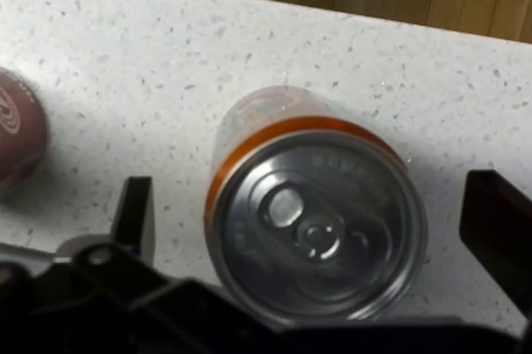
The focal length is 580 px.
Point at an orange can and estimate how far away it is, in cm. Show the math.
Position in the image: (315, 213)
Endpoints: (204, 210), (419, 195)
Apparent size = sqrt((419 - 204)^2 + (210 - 195)^2) = 216 px
Physical size ≈ 5.3 cm
Depth = focal length * physical size / apparent size = 580 * 5.3 / 216 = 14.2 cm
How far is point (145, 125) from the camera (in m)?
0.250
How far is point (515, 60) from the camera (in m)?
0.237
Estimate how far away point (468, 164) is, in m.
0.245
